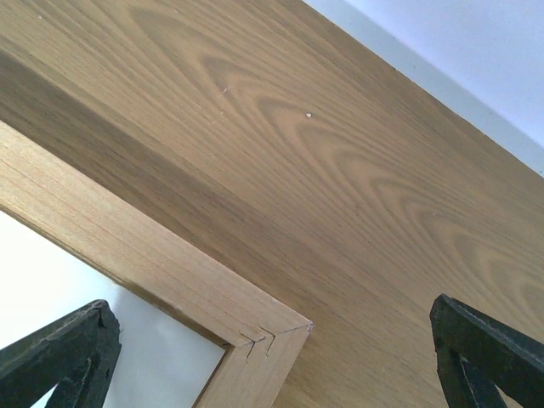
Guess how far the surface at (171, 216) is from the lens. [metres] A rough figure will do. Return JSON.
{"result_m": 0.13}
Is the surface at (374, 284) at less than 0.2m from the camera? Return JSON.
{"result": true}
